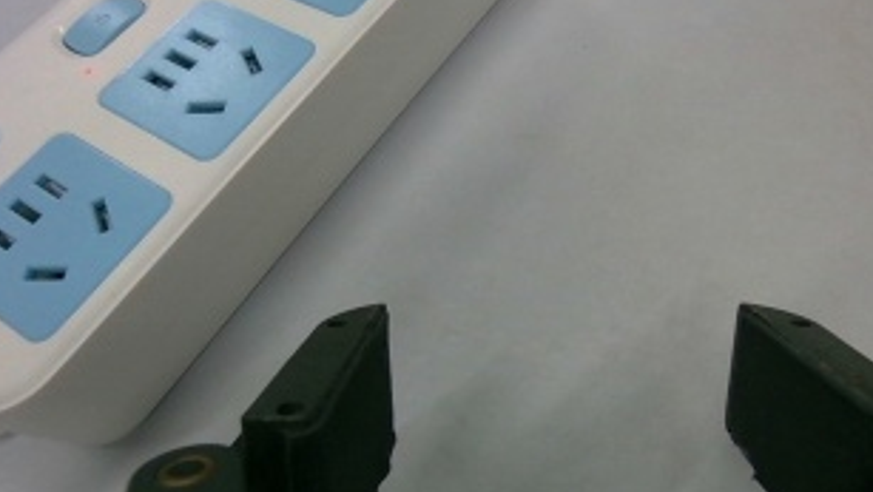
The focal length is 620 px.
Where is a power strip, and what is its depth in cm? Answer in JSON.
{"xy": [129, 163], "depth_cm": 12.0}
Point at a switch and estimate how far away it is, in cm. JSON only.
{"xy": [112, 15], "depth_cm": 13.8}
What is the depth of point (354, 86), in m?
0.13
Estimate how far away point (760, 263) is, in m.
0.13
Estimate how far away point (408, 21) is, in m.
0.14
